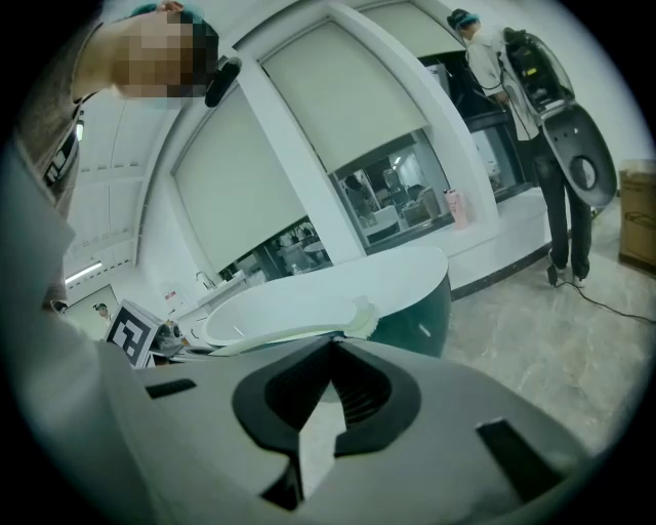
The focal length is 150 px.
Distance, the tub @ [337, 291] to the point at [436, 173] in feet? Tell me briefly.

Approximately 3.8ft.

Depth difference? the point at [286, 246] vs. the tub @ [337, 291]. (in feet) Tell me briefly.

Looks like 1.8ft.

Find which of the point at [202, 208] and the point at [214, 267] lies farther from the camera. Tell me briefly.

The point at [214, 267].

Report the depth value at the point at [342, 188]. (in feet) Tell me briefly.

That's 3.9ft.

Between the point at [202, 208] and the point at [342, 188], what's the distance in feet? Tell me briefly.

Approximately 5.1ft.

